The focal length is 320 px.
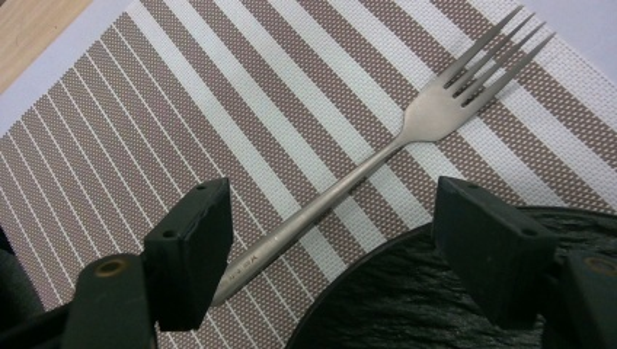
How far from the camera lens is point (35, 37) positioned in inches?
9.76

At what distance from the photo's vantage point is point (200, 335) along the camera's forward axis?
0.540 ft

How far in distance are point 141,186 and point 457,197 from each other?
16.9 centimetres

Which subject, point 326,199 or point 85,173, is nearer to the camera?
point 326,199

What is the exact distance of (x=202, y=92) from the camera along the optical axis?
182 mm

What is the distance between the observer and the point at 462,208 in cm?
8.2

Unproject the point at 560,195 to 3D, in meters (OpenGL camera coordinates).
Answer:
(0.109, -0.009, -0.136)

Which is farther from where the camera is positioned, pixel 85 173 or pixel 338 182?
pixel 85 173

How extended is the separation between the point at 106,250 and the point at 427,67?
0.203 m

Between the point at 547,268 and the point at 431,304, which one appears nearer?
the point at 547,268

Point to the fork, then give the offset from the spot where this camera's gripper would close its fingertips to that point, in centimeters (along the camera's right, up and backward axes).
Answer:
[435, 112], offset (5.1, 3.7, -3.7)

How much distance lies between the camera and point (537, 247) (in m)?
0.063

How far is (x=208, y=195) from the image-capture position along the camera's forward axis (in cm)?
8.6

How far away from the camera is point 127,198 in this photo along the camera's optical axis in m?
0.185

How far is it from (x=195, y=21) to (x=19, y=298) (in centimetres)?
21.7

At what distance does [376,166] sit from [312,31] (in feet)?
0.270

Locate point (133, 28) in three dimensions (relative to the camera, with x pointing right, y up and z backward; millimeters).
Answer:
(-112, 94, -200)

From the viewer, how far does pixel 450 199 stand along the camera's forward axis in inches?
3.45
